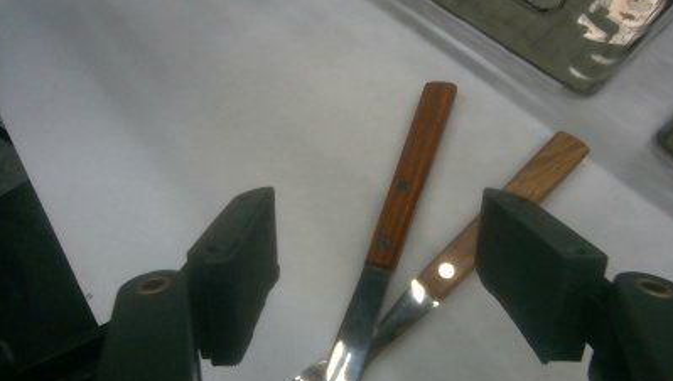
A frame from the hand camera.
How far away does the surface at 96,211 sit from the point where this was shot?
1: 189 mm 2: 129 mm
1
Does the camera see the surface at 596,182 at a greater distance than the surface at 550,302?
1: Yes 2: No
1
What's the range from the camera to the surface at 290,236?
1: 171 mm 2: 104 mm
1
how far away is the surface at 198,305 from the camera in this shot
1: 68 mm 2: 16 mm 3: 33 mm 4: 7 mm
1
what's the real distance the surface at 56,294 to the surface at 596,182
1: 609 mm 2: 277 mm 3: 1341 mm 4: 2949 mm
2
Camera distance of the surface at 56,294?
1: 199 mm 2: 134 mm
1
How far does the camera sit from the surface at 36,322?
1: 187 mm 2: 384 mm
1
